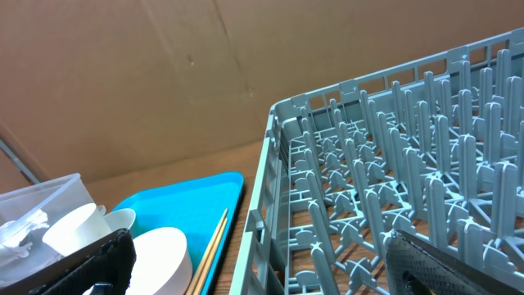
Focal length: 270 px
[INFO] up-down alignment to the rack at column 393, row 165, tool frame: 0.089 m down
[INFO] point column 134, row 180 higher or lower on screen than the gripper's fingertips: higher
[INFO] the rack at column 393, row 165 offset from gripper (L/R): 0.168 m to the right
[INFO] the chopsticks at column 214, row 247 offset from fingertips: 0.065 m to the left, 0.208 m down, 0.205 m forward
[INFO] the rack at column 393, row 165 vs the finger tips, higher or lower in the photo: higher
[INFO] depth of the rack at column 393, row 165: 0.335 m
